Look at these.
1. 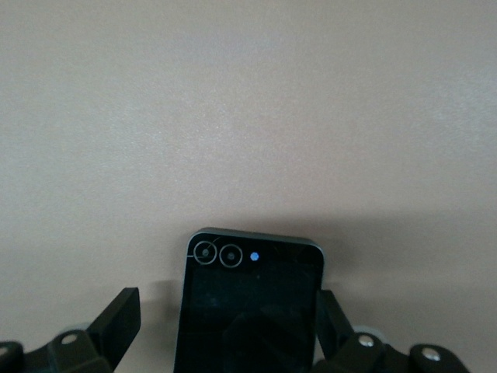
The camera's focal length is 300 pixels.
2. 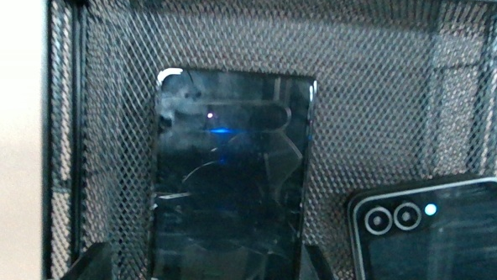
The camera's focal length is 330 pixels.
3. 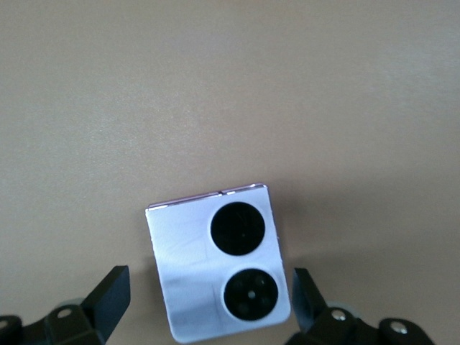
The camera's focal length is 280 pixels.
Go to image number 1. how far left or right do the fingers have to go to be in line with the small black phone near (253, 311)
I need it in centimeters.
1.2 right
